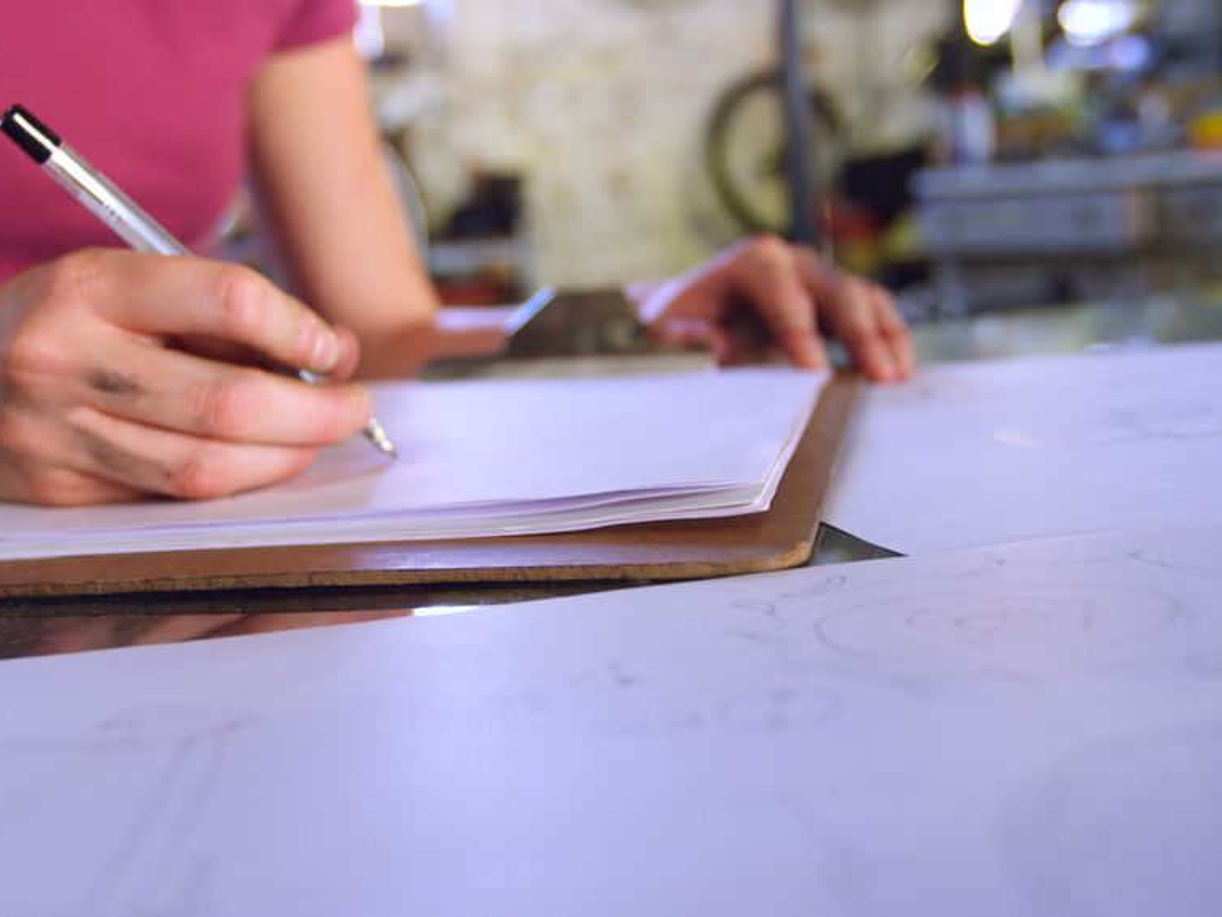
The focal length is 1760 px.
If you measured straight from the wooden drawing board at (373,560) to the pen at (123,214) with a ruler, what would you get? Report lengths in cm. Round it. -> 14 centimetres
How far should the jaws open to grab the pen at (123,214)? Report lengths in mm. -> 8 millimetres
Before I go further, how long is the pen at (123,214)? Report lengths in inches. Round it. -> 5 inches
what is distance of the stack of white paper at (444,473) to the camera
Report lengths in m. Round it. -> 0.46 metres
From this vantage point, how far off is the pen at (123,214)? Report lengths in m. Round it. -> 0.47 metres
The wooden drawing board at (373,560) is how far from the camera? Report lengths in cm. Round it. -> 39 centimetres
